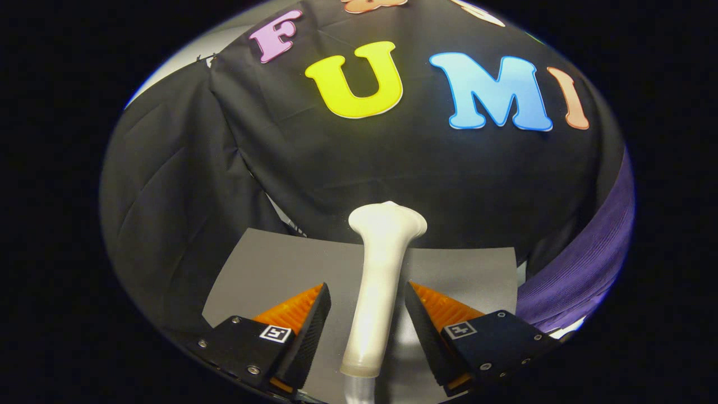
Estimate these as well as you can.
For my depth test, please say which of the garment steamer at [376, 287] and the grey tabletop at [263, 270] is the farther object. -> the grey tabletop
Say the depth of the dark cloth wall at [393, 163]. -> 612 mm
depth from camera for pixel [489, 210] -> 563 mm
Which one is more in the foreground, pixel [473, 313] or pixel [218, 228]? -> pixel [473, 313]
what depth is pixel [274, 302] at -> 237 mm
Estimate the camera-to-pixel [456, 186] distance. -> 572 mm
